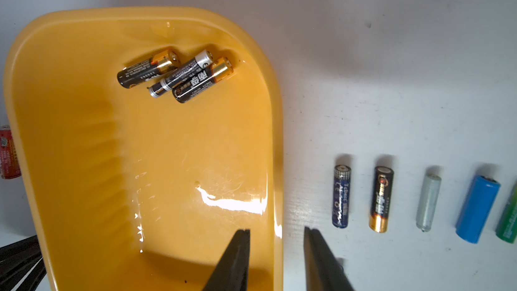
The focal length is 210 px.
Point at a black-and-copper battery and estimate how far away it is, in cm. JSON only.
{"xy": [383, 173], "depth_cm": 16.3}
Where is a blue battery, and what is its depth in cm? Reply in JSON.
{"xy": [485, 187], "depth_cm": 15.6}
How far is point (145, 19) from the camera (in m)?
0.11
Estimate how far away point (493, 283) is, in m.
0.18
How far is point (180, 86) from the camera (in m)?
0.16
